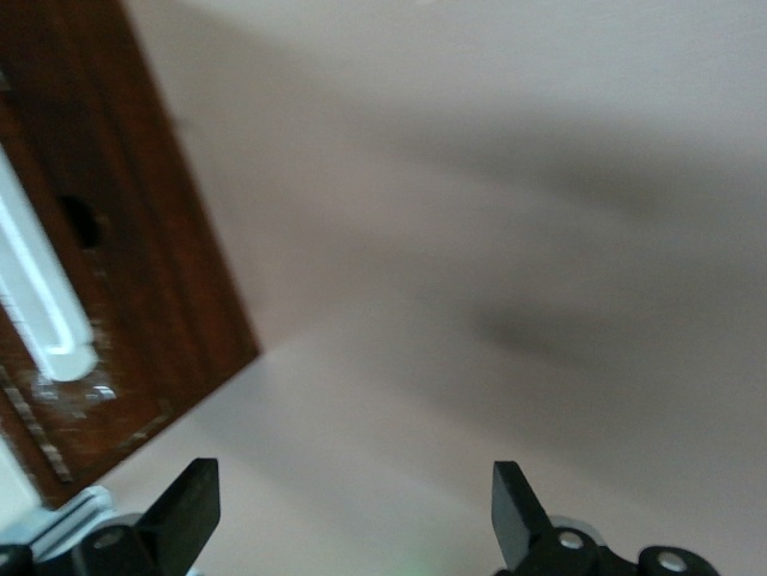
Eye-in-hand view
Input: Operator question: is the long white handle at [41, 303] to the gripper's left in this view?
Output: Yep
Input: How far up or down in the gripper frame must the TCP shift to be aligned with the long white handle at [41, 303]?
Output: Up: 23mm
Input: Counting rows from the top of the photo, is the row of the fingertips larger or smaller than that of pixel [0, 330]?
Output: Larger
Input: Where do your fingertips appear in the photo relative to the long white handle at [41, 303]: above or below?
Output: Below
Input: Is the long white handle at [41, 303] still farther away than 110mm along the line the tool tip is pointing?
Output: Yep
